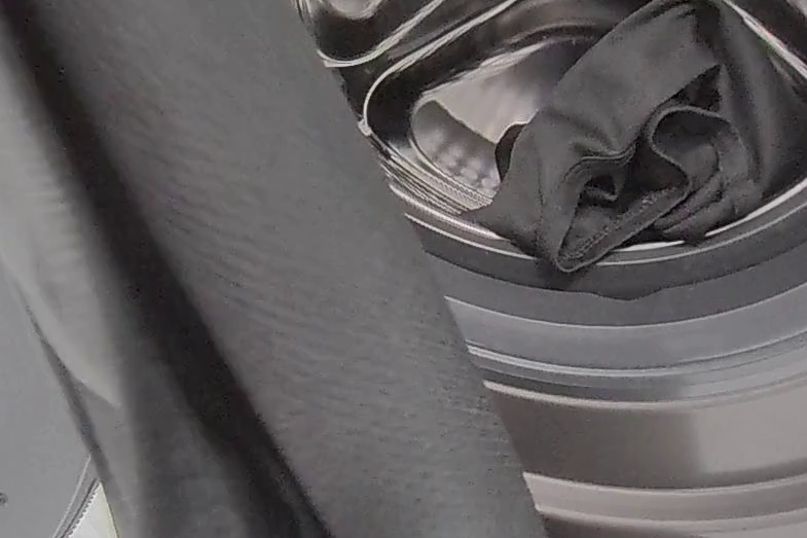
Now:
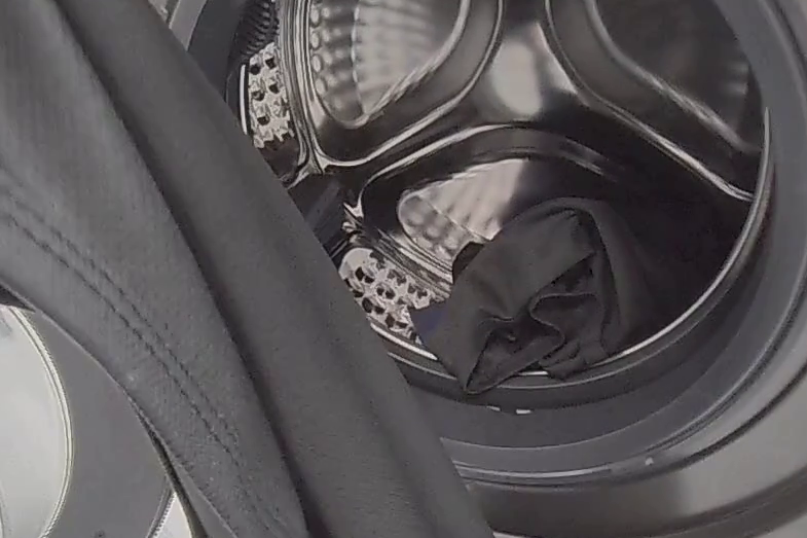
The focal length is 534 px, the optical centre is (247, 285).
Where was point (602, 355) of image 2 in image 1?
[748, 204]
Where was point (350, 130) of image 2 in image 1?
[353, 22]
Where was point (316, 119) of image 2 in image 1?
[312, 5]
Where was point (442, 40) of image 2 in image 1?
out of view
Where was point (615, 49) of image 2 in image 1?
out of view
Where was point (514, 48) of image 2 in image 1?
out of view
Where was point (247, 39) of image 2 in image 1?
out of view
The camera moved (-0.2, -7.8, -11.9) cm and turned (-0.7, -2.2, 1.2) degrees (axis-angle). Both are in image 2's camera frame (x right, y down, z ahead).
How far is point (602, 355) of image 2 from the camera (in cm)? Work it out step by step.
Same point in image 1: (748, 204)
Lens distortion: too large to triangulate
Depth by eye ≈ 27.0 cm
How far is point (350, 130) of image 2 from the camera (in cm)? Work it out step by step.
Same point in image 1: (353, 22)
Lens distortion: too large to triangulate
Depth by eye ≈ 55.8 cm
